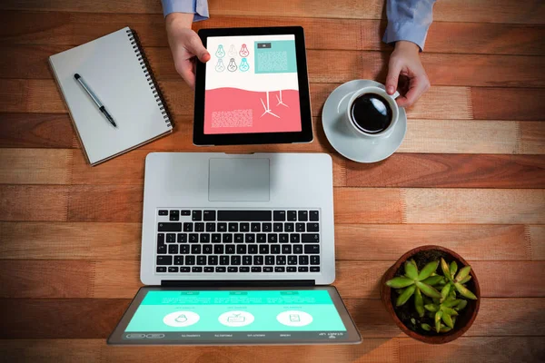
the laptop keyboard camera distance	0.788 m
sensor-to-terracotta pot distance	0.721 m
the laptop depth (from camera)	0.784 m
